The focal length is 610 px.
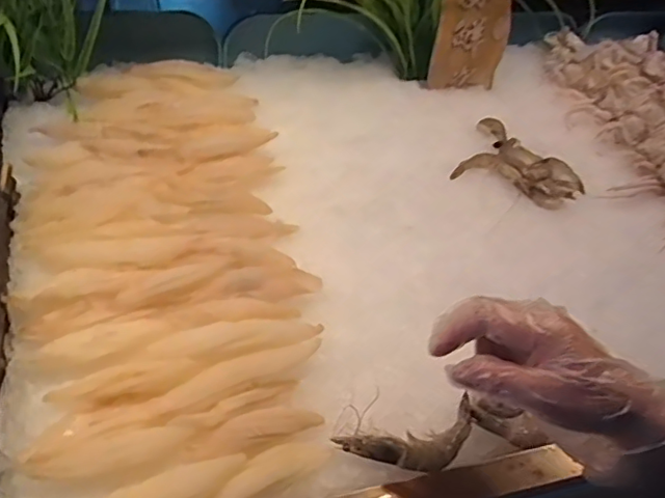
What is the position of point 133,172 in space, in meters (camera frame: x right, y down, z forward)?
(-0.190, -0.073, 0.582)

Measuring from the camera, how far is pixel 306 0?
640 mm

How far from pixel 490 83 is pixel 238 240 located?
437 millimetres

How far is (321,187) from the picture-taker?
2.082ft

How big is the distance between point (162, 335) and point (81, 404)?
78mm

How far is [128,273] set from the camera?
513mm

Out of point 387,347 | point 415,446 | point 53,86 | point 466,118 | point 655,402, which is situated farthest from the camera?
point 466,118

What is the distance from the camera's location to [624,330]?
585 mm

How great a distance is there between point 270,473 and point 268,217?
0.242 metres

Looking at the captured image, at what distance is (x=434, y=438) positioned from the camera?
1.555 feet

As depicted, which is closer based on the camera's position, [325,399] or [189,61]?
[325,399]

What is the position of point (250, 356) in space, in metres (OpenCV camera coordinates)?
(-0.066, 0.086, 0.489)

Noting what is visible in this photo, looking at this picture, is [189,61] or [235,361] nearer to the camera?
[235,361]

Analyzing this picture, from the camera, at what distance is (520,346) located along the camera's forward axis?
15.46 inches

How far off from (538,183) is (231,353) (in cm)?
39.6

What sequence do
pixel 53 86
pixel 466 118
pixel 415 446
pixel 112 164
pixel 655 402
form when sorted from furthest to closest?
pixel 466 118 > pixel 53 86 > pixel 112 164 > pixel 415 446 > pixel 655 402

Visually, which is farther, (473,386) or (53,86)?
(53,86)

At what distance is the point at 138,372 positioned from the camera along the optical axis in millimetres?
466

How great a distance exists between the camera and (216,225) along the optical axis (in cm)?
55.9

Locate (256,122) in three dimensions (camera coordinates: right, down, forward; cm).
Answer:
(-8.3, -13.8, 66.4)

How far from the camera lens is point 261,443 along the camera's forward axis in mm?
450

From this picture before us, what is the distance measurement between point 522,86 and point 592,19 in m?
0.180

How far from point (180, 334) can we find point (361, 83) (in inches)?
16.37
